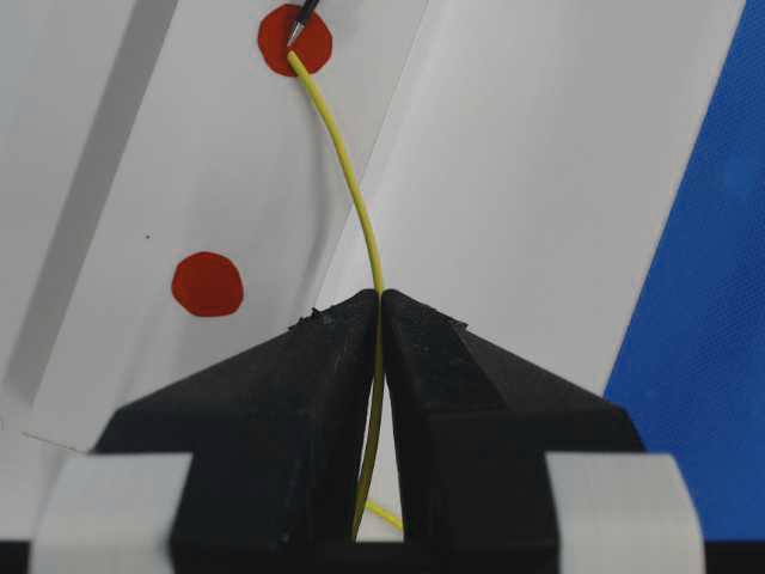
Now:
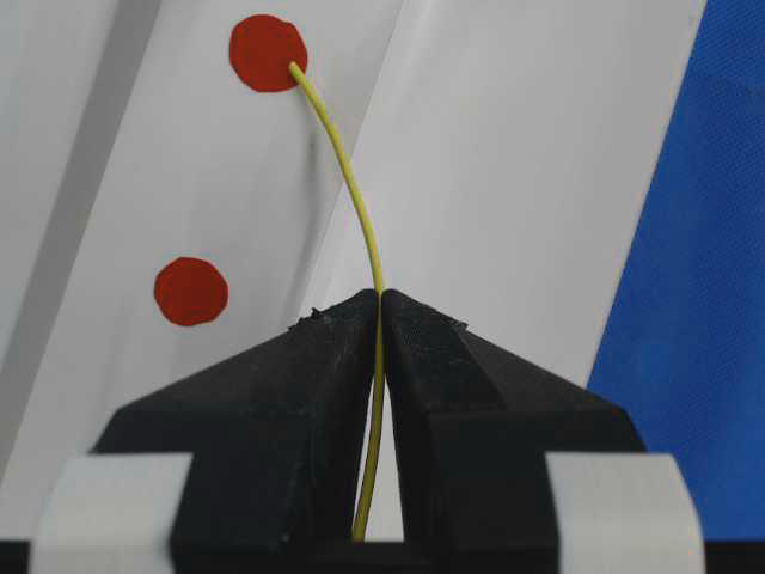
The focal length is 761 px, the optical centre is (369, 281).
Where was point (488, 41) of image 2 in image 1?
out of view
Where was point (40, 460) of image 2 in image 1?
[136, 207]
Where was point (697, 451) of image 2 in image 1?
out of view
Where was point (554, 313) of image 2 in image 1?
[647, 111]
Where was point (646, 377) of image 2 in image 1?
[732, 191]
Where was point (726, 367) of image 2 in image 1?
out of view
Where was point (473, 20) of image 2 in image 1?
out of view
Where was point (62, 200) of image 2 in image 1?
out of view
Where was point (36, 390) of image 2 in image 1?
[135, 134]
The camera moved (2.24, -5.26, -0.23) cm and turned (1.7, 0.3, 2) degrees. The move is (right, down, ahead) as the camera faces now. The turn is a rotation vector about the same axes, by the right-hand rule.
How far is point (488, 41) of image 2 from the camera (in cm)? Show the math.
In image 1: out of view, so can't triangulate
Estimated depth ~ 20.8 cm
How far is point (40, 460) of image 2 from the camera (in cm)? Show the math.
In image 1: (136, 207)
Lens distortion: small
Corrected for the turn = (136, 207) rotated by (-1.7, -0.3, -2) degrees = (130, 238)
Shift in y = 238 - 460 = -222 px
Pixels from centre = 238 - 281 = -43 px
Depth = (focal length * move down - pixels from centre * move ahead) / shift = (761 * (-5.26) - (-43) * (-0.23)) / (-222) = (-4002.86 - 9.89) / (-222) = -4012.75 / (-222) = 18.1 cm
